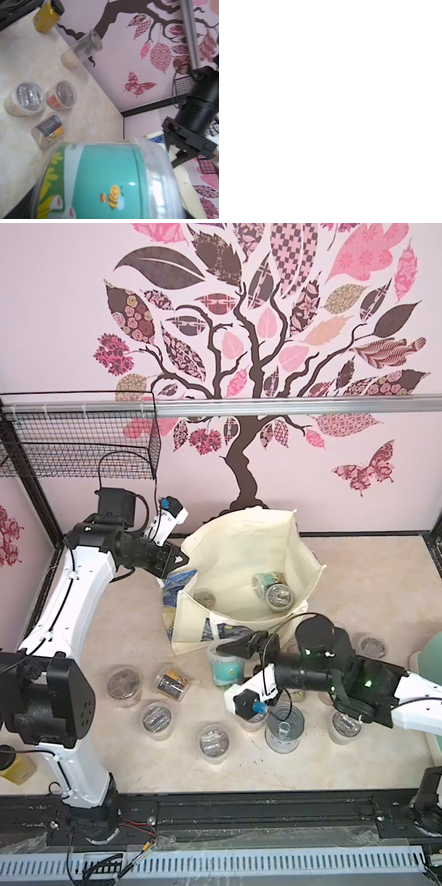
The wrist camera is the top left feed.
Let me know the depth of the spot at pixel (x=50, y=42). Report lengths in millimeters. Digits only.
429
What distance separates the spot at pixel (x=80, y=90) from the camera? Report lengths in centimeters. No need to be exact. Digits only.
52
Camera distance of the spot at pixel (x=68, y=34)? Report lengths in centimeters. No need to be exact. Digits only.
55
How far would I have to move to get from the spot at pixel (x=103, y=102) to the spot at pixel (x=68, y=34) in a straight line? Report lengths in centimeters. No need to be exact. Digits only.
36
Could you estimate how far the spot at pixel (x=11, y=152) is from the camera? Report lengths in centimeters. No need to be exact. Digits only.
25
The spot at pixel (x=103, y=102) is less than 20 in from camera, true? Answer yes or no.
no
